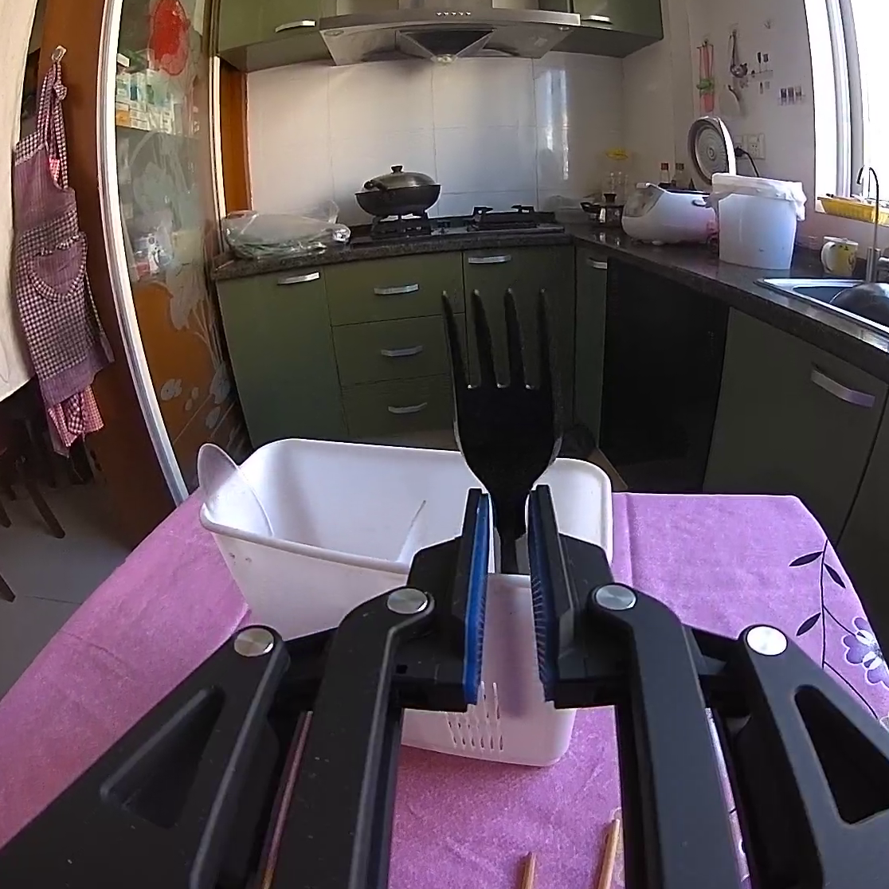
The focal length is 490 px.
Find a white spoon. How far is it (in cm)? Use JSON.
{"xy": [231, 492], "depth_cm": 16.6}
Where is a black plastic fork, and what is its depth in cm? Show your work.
Location: (506, 421)
Edge pixels: (457, 435), (557, 424)
Span in pixels = sqrt((557 - 457)**2 + (435 - 424)**2) = 101 px
Real span ~ 2.4 cm
Distance from the camera = focal length * real span / span in pixels = 490 * 2.4 / 101 = 11.6 cm
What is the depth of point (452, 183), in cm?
199.5
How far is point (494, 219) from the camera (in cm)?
178.8
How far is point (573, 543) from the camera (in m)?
0.10
